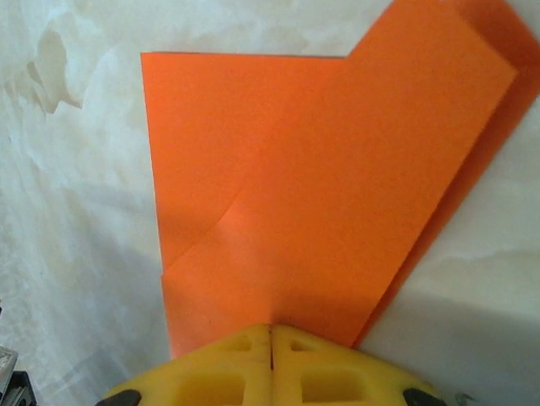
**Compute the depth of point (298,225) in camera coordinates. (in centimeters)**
7.8 centimeters

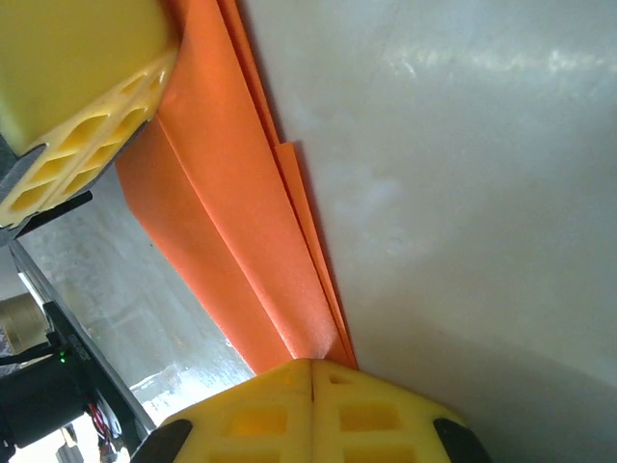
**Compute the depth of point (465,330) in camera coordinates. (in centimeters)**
6.1 centimeters

